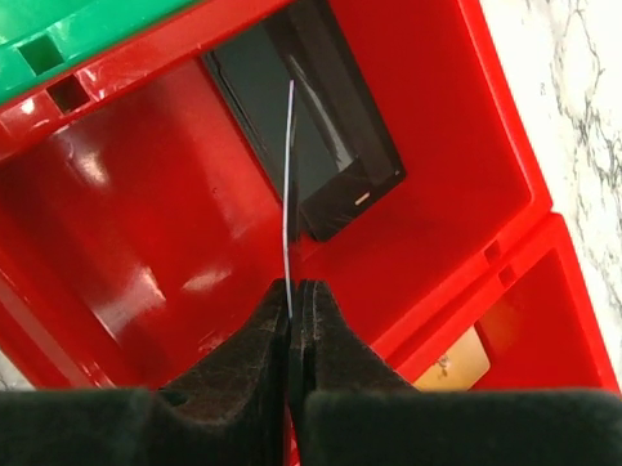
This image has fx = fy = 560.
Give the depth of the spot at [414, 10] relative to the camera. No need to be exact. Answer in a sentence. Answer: The image puts the spot at [414, 10] at a depth of 19 cm.
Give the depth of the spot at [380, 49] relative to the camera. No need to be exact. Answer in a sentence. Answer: The image puts the spot at [380, 49] at a depth of 22 cm.
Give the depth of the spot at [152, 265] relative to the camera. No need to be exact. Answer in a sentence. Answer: The image puts the spot at [152, 265] at a depth of 22 cm.
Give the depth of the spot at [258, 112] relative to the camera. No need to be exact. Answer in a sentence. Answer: The image puts the spot at [258, 112] at a depth of 22 cm.
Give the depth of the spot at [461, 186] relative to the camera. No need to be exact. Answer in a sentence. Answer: The image puts the spot at [461, 186] at a depth of 22 cm.
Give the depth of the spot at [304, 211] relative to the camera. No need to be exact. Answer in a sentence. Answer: The image puts the spot at [304, 211] at a depth of 24 cm.
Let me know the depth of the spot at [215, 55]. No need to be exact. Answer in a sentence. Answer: Along the camera's viewing axis, the spot at [215, 55] is 21 cm out.
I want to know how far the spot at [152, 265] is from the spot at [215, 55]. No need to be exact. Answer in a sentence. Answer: The spot at [215, 55] lies at a distance from the spot at [152, 265] of about 8 cm.
